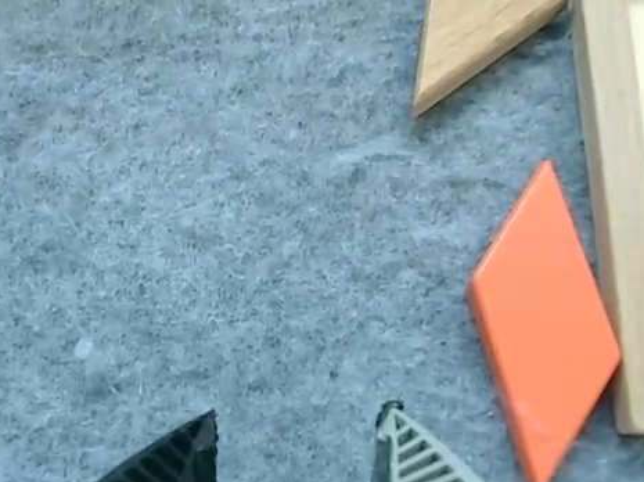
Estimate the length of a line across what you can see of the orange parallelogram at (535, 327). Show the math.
True span ≈ 2.6 cm
Endpoints: (483, 344), (605, 306)
Span in pixels = √((605 − 483)² + (344 − 306)²) = 128 px
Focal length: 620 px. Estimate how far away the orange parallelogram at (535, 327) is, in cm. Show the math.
Distance = focal length × true span / span in pixels = 620 × 2.6 / 128 = 12.6 cm
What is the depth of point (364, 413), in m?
0.146
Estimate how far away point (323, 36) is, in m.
0.168
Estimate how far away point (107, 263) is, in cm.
16.5
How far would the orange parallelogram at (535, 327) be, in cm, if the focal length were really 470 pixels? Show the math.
Distance = focal length × true span / span in pixels = 470 × 2.6 / 128 = 9.5 cm
